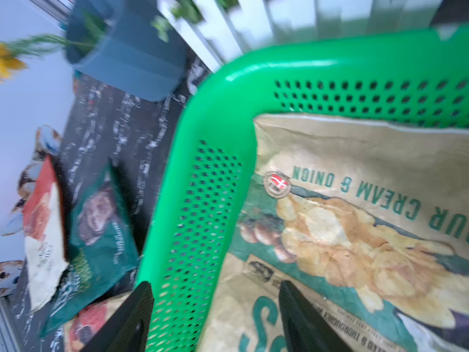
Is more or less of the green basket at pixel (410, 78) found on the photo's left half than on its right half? less
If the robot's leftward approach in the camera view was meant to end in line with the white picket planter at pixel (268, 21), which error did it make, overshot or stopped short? overshot
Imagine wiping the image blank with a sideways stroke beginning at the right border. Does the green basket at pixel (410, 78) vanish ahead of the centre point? yes
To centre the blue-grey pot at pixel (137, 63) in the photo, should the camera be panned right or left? left
